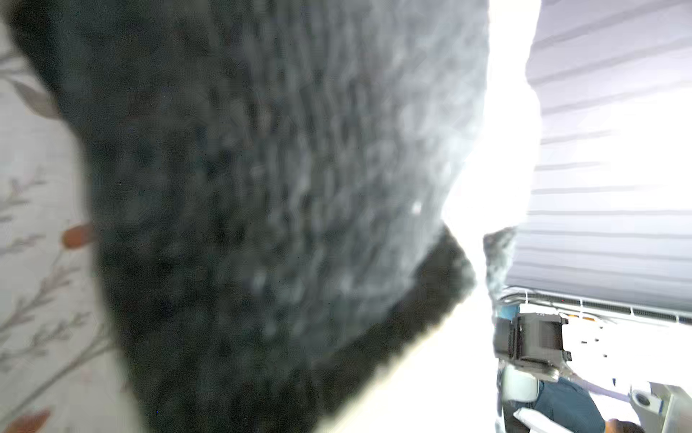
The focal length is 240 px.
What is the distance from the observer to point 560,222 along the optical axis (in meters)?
0.54

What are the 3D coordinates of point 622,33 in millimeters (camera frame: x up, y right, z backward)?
(253, 414, -358)

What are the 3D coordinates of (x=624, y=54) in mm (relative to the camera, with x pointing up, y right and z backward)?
(229, 426, -367)

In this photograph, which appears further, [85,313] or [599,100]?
[599,100]

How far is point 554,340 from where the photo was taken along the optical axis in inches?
13.87

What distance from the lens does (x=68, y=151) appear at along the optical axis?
0.215 feet

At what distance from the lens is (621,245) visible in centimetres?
49.1

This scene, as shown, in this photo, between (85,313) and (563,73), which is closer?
(85,313)

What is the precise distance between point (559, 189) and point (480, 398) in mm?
615

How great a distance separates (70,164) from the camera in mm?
66

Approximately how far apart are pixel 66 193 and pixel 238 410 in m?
0.07

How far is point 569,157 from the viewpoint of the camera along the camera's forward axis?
0.47 metres

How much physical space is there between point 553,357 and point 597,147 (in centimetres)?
35.8

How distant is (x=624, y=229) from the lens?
47.4 centimetres

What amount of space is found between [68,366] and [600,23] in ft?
2.08

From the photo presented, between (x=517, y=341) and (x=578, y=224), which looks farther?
(x=578, y=224)

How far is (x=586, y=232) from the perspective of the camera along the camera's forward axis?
1.705ft
